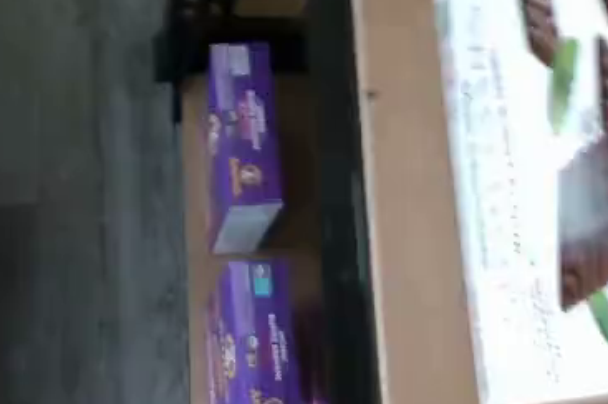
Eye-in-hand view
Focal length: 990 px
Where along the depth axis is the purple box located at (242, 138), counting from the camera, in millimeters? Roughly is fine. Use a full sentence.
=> The range from the camera to the purple box located at (242, 138) is 804 millimeters.
